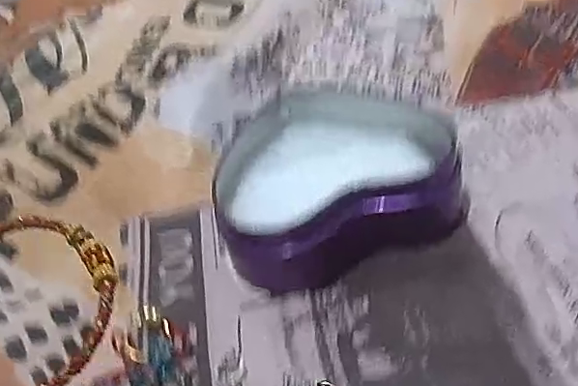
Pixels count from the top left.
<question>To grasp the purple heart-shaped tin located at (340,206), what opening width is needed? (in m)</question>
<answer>0.098 metres</answer>
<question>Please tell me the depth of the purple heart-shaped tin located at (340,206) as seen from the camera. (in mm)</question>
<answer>217 millimetres</answer>
